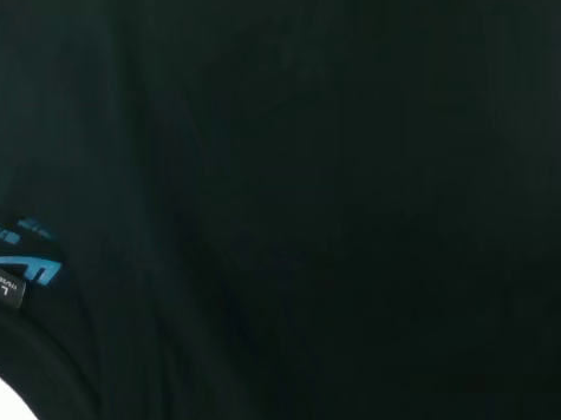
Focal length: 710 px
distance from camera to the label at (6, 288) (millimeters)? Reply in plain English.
The z-distance from the camera to the label at (6, 288) is 300 millimeters.
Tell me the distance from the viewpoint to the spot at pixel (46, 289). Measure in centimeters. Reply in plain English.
The estimated depth of the spot at pixel (46, 289) from the camera is 29.0 centimeters.
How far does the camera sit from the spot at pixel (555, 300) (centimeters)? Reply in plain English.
The spot at pixel (555, 300) appears at a camera distance of 19.7 centimeters.
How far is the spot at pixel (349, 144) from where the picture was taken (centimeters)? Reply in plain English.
Measured from the camera, the spot at pixel (349, 144) is 23.2 centimeters away.
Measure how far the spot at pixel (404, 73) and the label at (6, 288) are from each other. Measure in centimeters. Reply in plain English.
The distance of the spot at pixel (404, 73) from the label at (6, 288) is about 18.7 centimeters.
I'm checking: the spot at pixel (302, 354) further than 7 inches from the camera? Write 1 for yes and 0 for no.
1
